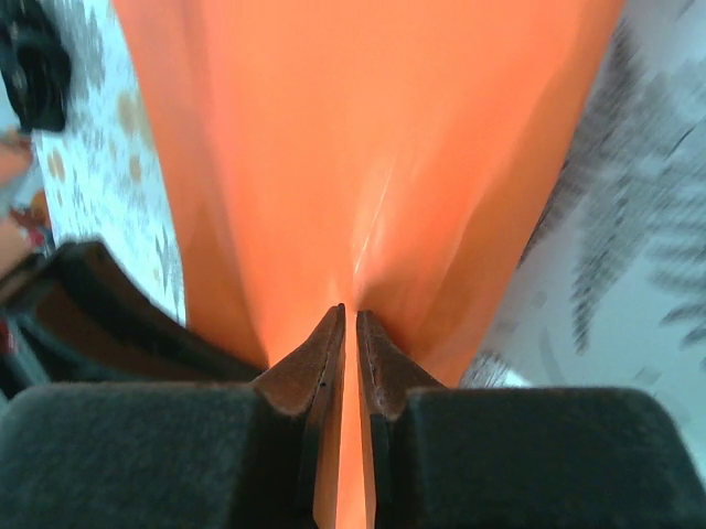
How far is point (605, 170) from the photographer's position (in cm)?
10.2

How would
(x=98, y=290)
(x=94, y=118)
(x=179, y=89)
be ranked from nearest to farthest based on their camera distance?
(x=98, y=290), (x=179, y=89), (x=94, y=118)

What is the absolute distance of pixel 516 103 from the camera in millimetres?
112

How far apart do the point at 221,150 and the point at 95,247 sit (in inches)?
2.98

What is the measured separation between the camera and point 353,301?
0.543ft

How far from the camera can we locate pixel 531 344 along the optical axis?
0.127 m

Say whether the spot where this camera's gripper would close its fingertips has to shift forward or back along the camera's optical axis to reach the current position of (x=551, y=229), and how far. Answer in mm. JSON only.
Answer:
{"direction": "back", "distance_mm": 34}

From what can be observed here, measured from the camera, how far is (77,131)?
399 mm

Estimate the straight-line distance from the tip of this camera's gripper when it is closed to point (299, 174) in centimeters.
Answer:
6.4

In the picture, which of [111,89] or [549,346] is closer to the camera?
[549,346]

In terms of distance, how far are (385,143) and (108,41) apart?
0.865 feet

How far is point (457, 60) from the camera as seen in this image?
11.8cm

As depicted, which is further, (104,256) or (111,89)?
(111,89)

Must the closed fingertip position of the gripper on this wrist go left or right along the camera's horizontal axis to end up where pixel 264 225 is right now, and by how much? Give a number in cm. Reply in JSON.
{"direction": "left", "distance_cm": 4.0}

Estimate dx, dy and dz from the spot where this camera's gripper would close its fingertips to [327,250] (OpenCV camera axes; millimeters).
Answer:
(-10, -24, 25)

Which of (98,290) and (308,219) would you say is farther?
(98,290)

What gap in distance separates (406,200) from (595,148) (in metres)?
0.057

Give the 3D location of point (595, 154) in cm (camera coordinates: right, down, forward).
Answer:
(5.7, -2.6, 10.3)

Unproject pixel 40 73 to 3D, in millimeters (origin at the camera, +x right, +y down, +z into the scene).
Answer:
(-272, -164, 371)

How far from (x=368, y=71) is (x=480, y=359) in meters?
0.101

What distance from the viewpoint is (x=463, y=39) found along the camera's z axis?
115 mm

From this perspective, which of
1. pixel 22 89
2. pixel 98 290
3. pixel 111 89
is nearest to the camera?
pixel 98 290

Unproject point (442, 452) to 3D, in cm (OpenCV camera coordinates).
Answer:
(0.7, 1.4, 3.2)

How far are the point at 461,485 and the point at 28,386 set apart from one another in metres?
0.208

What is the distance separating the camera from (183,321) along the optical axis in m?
0.319

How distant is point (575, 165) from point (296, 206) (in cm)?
10.9

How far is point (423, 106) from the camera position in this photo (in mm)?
130
